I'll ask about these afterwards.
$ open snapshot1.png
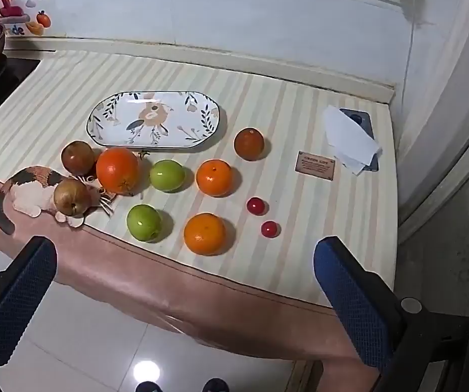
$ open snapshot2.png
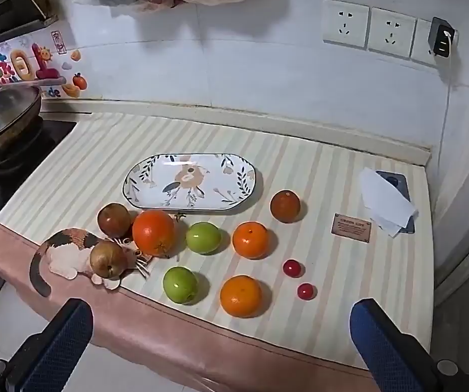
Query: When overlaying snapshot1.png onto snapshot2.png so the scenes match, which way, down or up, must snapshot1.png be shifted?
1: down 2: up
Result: 1
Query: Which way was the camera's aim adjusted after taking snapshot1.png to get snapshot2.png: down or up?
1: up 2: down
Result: 1
